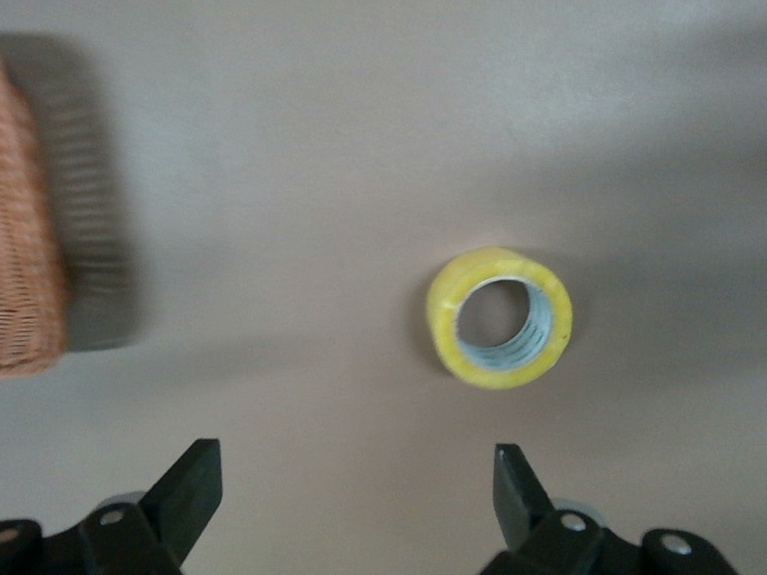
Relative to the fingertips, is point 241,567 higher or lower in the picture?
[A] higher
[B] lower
B
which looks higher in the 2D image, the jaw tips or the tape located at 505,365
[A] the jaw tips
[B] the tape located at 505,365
B
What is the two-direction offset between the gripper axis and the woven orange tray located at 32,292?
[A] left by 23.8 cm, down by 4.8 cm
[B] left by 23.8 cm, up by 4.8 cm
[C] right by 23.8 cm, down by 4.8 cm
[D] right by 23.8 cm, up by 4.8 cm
B
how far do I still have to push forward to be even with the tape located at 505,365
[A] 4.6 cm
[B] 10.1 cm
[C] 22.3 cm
C
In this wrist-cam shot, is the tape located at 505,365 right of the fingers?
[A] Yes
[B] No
A
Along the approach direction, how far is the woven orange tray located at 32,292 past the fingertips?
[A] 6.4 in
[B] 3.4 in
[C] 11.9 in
A
